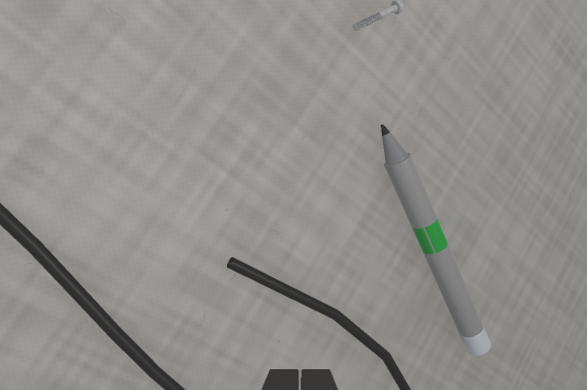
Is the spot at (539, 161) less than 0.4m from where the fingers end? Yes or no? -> yes
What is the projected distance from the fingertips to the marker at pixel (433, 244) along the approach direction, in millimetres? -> 71mm
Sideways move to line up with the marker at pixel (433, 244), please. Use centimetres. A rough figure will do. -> 6cm right
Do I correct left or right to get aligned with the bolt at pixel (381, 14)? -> right
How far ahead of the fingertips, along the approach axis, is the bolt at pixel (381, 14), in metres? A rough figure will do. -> 0.09m
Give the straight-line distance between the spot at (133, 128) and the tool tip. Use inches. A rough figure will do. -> 4in
